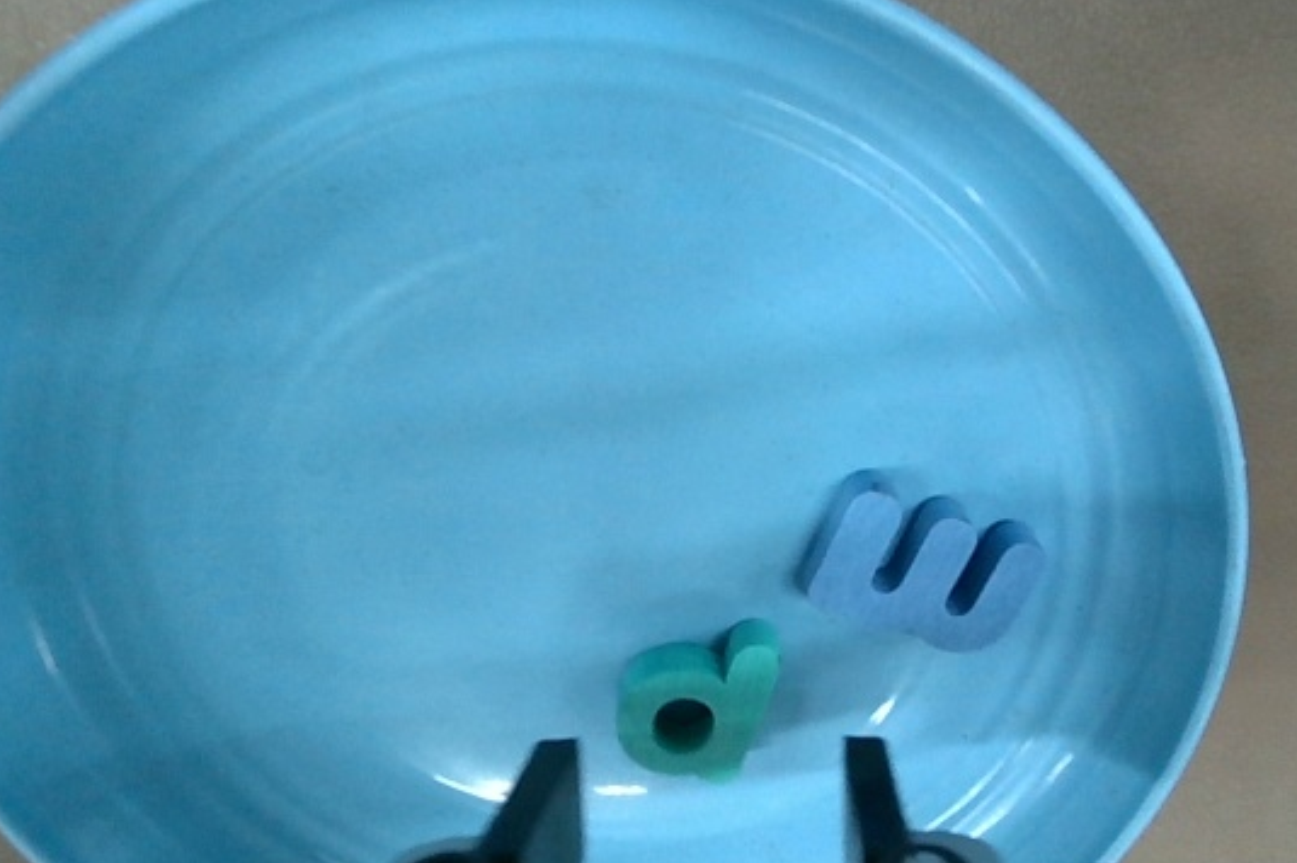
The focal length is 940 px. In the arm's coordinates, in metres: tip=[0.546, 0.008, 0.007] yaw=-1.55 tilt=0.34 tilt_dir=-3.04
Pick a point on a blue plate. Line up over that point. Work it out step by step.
Blue plate: at (282, 326)
Going straight down, the gripper lands at: (712, 772)
Offset right in the picture ≈ -0.059 m
Offset up in the picture ≈ 0.084 m
Picture right, in the arm's axes = (cos(yaw), sin(yaw)) = (cos(-1.55), sin(-1.55)) = (0.021, -1.000)
Picture up, in the arm's axes = (-sin(yaw), cos(yaw)) = (1.000, 0.021)
Move = offset right × picture right + offset up × picture up = -0.059 × (0.021, -1.000) + 0.084 × (1.000, 0.021) = (0.083, 0.061) m
New position = tip + move = (0.546, 0.008) + (0.083, 0.061) = (0.629, 0.069) m
Distance to move = √(0.083² + 0.061²) = 0.103 m
Already lined up (within 0.02 m)? 0.103 ≥ 0.02, so no
